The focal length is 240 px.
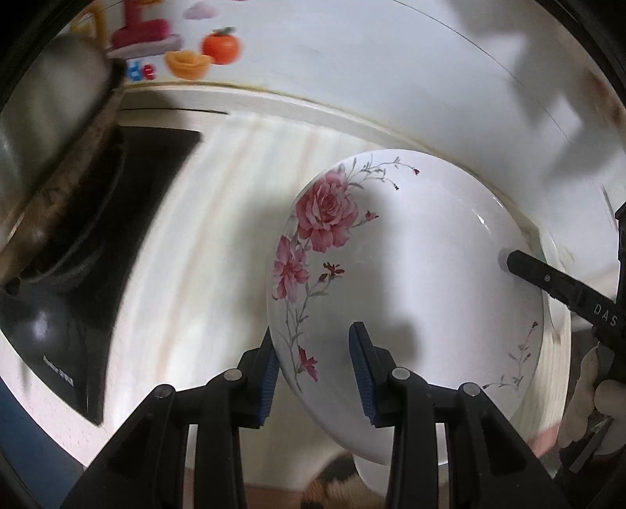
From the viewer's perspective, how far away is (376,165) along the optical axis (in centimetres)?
15.0

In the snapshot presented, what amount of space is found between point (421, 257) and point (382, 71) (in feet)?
0.877

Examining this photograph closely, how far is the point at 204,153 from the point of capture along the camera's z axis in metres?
0.290

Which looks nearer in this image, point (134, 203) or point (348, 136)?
point (134, 203)

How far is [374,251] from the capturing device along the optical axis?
0.155 metres

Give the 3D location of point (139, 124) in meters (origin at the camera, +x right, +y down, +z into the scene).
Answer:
(-0.309, -0.249, 0.283)

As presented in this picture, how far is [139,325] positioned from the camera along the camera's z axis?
208mm

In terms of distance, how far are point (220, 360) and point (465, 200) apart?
0.893 feet

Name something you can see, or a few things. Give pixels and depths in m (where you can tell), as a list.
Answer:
- striped pale counter [219,219]: 0.267 m
- black stove [98,243]
- fruit sticker [195,54]

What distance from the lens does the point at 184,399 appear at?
0.210 ft

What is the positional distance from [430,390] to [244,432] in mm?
223

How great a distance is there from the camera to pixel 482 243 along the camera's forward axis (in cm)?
16.0

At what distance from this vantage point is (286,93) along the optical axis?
30.1 cm

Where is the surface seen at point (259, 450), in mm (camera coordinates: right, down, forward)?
(-59, 198, 197)

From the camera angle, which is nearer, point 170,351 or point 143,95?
point 170,351

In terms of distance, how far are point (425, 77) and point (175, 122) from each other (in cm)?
38.8

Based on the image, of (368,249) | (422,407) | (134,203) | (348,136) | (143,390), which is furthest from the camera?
(348,136)

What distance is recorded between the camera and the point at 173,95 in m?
0.282
